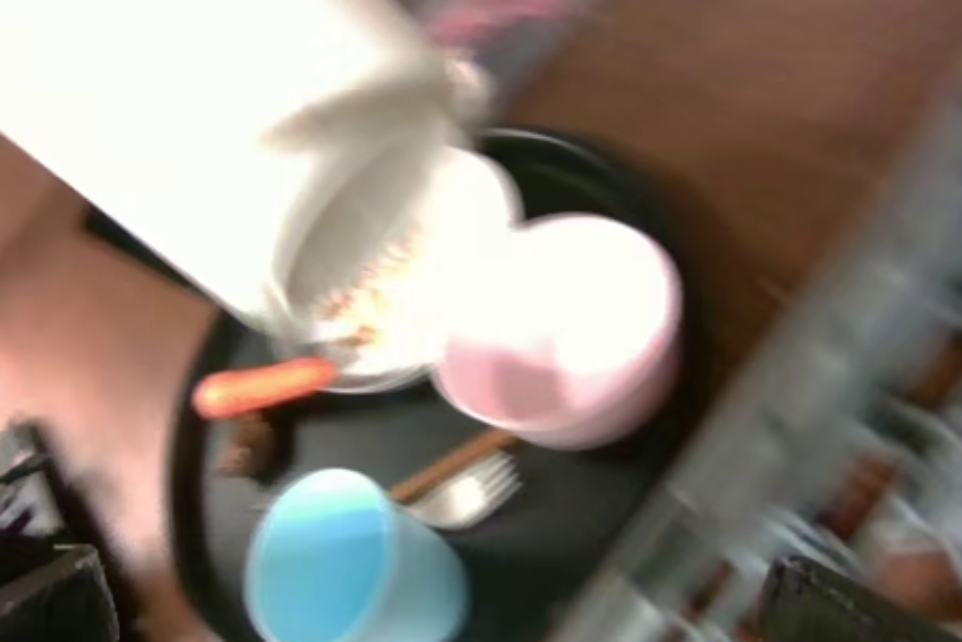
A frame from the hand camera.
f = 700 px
Query: Which way, and how far, should the hand shift sideways to be centered on the dishwasher rack at pixel (905,453), in centimeters? Round it. Return JSON. Count right as positive.
Result: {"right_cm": 18}
Query: Estimate the straight-line distance from the gripper tips to the shallow black tray at pixel (532,553). Measure in centimeters. Round it. Return JSON.
Result: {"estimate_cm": 25}
Query: So how far away from us is the dishwasher rack at pixel (905,453) in this picture, in centimeters? Round it. Return JSON.
Result: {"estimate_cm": 26}
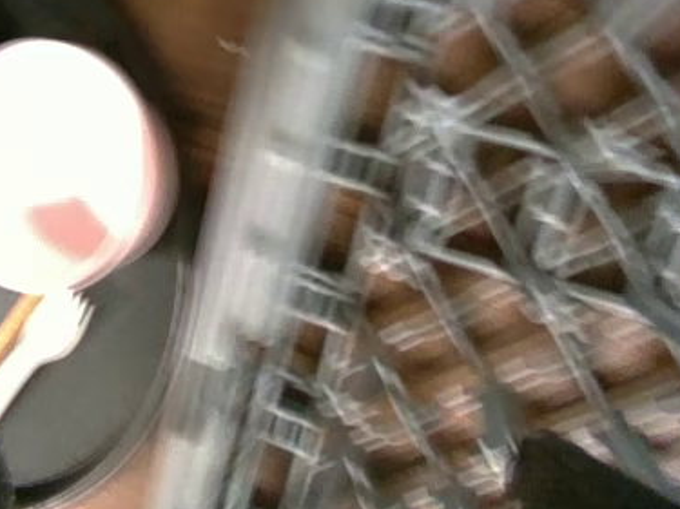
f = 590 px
Query: Which way, and how far, should the hand shift sideways to be centered on the shallow black tray at pixel (80,415), in centimeters? Round it. Return JSON. Count right as positive.
Result: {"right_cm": -11}
Query: Estimate the straight-line distance from the gripper tips to the chopstick at pixel (0,343). Measure in centimeters. Round it. Return JSON.
Result: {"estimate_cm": 31}
Query: So how far away from us is the dishwasher rack at pixel (524,243) in this picture, in centimeters? Round it. Return JSON.
Result: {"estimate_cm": 25}
